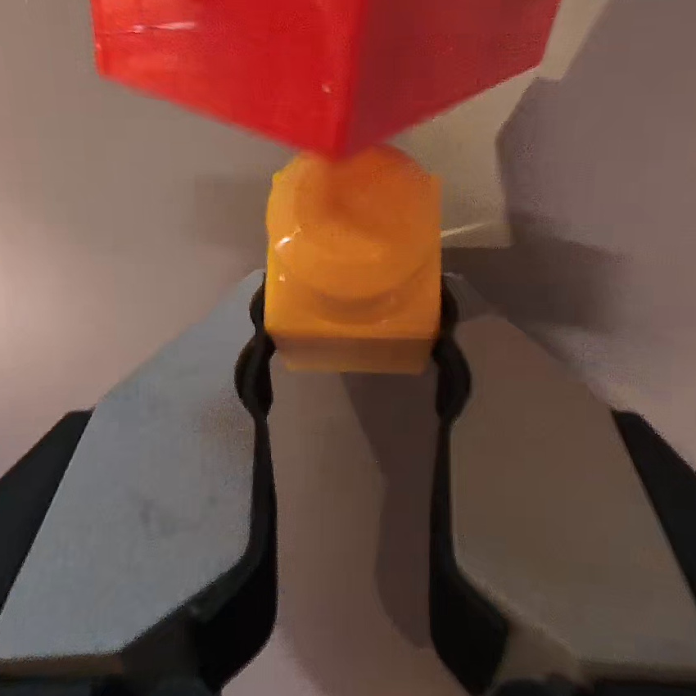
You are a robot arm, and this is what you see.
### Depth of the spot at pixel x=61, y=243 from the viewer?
I'd say 8.4 in.

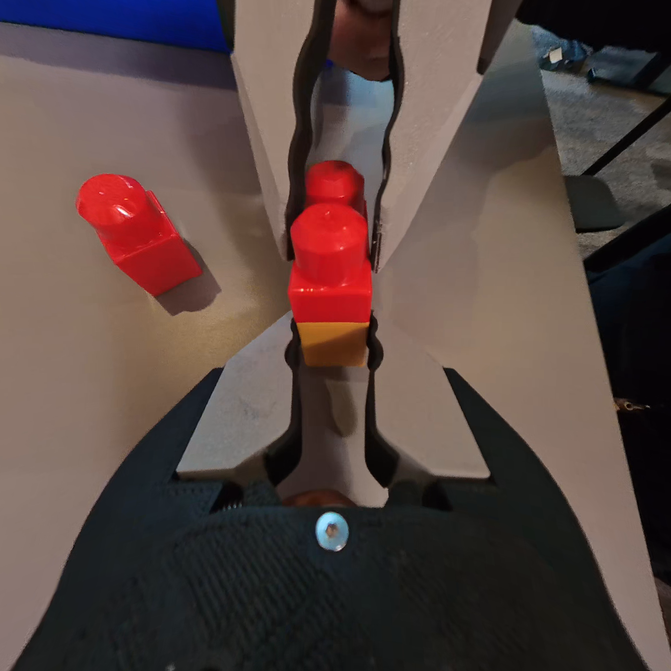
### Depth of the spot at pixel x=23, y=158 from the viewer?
I'd say 7.1 in.

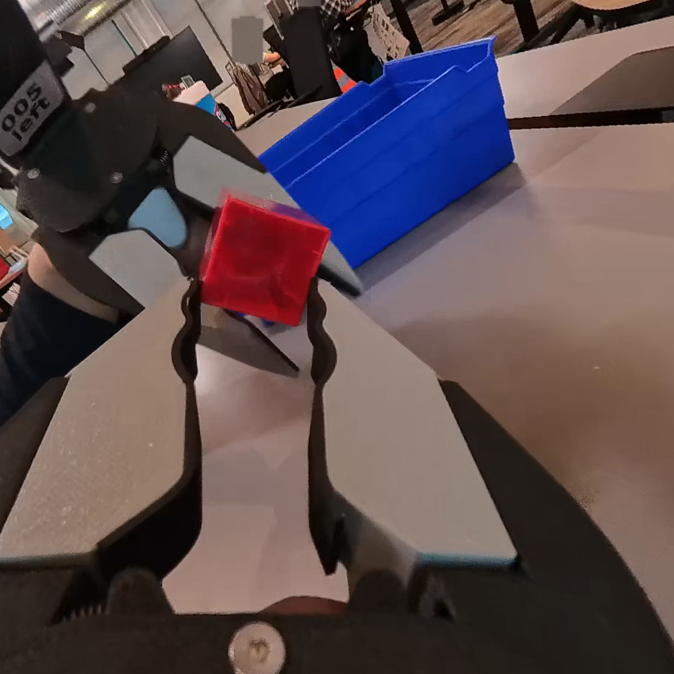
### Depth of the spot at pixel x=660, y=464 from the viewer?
I'd say 7.9 in.

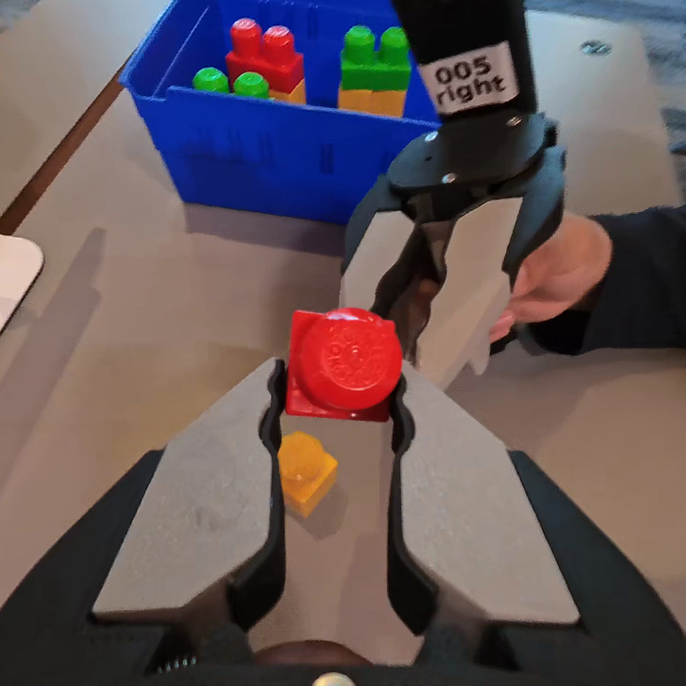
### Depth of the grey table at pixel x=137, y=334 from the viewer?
I'd say 12.7 in.

